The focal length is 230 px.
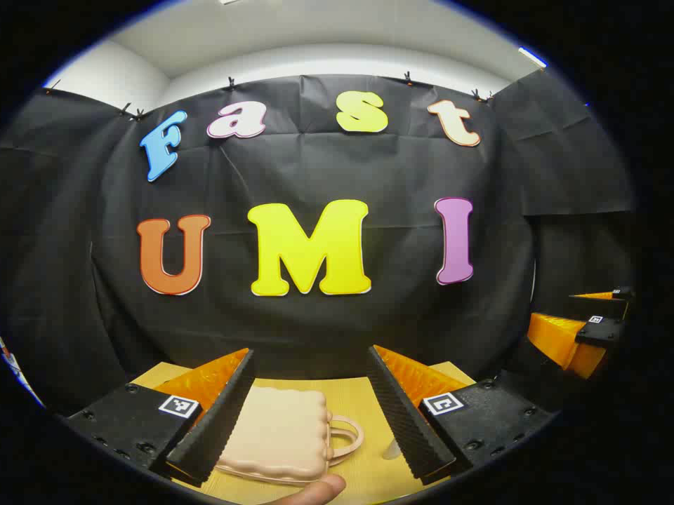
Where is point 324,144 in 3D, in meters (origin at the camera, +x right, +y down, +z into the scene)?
(-0.030, -0.376, 0.611)

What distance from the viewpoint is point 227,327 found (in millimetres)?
560

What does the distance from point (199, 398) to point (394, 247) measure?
0.599 m

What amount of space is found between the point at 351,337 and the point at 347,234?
0.329 meters

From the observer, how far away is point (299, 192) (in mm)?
595

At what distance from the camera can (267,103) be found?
1.979 feet

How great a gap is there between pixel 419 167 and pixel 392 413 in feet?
2.379

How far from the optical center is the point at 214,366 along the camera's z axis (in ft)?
0.320

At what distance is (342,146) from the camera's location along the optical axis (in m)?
0.615

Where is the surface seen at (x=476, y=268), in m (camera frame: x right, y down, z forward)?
(0.459, 0.056, 0.627)

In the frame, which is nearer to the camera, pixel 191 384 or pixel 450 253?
pixel 191 384

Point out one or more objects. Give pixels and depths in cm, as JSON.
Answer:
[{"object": "pale wooden worktop", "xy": [351, 393], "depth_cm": 52.6}]

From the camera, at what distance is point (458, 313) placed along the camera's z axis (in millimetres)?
629

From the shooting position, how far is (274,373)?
1.897 ft

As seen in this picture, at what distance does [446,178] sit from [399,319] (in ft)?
1.733

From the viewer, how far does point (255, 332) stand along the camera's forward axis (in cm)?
56.8

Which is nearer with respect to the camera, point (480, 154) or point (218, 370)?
point (218, 370)

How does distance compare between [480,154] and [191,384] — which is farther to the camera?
[480,154]
